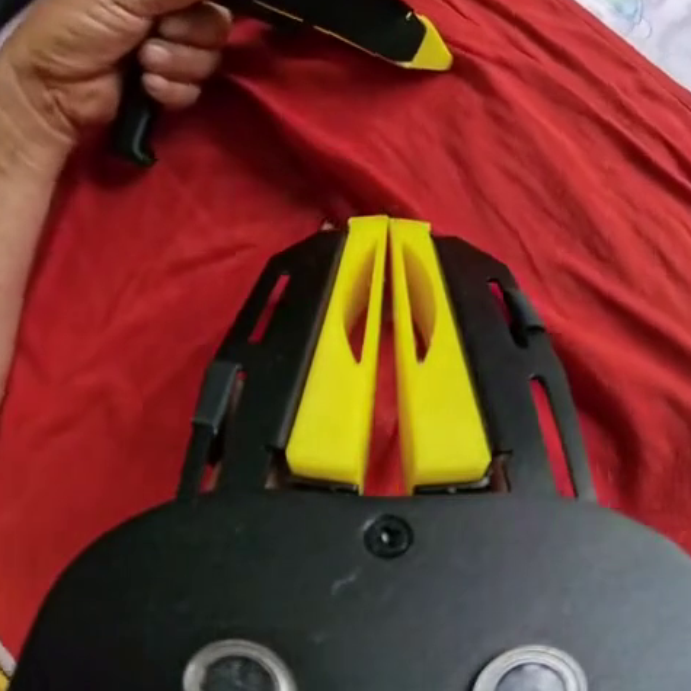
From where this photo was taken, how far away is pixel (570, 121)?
0.189 m
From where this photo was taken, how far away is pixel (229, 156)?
0.227 m
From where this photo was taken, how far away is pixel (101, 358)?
0.237 m
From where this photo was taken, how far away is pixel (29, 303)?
0.248 m
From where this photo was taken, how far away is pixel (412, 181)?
0.201 m
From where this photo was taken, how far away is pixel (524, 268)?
0.188 m
